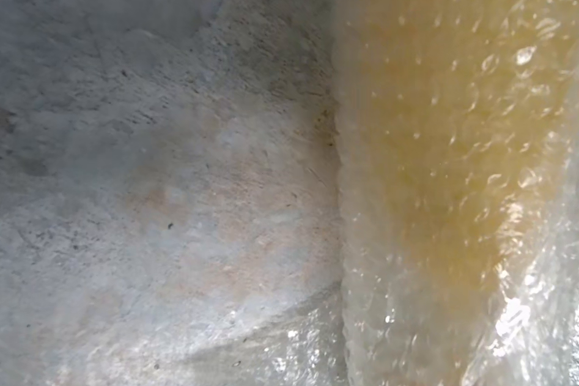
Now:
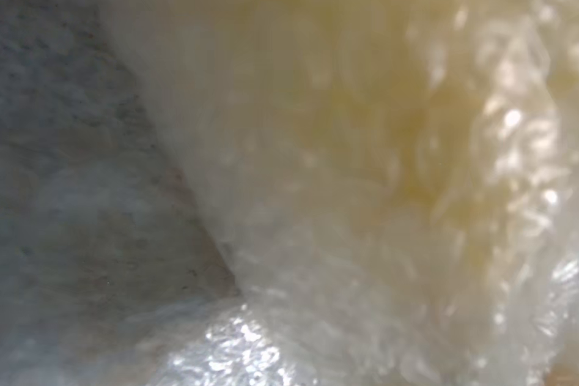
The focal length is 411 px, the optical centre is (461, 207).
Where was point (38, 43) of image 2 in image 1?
[236, 43]
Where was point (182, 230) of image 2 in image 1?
[293, 166]
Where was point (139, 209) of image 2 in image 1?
[271, 149]
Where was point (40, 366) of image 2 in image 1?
[202, 242]
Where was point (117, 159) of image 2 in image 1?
[264, 116]
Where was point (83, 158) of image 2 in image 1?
[247, 113]
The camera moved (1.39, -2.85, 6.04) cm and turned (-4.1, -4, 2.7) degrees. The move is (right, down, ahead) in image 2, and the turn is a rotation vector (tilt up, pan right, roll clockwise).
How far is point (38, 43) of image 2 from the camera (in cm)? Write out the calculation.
Match in image 1: (236, 43)
Lens distortion: small, but non-square pixels can throw off triangulation
Depth ≈ 8.1 cm
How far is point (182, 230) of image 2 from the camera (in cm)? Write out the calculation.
Match in image 1: (293, 166)
Lens distortion: small
Without the rotation = (293, 166) rotated by (4.1, 4, -2.7) degrees = (322, 145)
Parallax in x = 322 − 182 = 140 px
Pixels from centre = 322 − 461 = -139 px
Depth = (focal length × move right − pixels from centre × move ahead) / parallax = (411 × 1.39 − (-139) × 6.04) / 140 = (571.29 − (-839.56)) / 140 = 1410.85 / 140 = 10.1 cm
